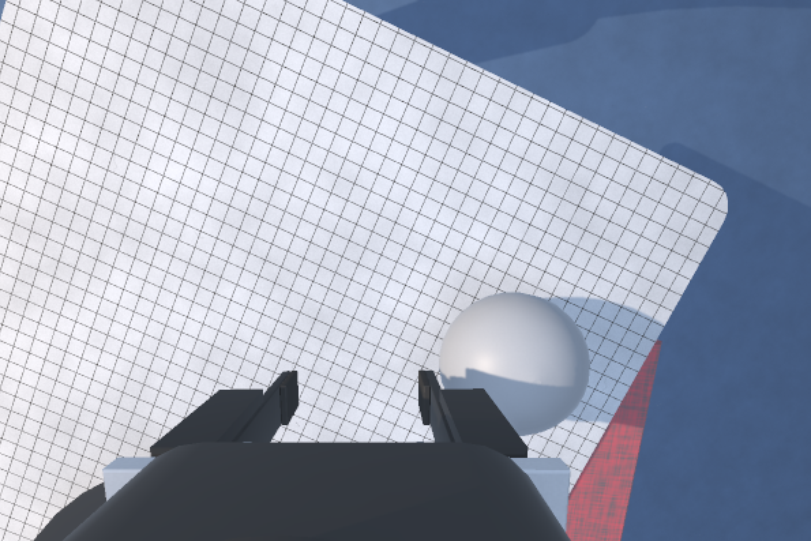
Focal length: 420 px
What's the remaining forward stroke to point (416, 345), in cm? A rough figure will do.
7cm

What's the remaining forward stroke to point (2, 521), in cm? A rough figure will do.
7cm

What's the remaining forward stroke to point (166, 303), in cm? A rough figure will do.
7cm

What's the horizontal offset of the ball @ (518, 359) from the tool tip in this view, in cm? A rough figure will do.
6cm right

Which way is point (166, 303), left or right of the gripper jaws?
left

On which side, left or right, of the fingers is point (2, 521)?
left

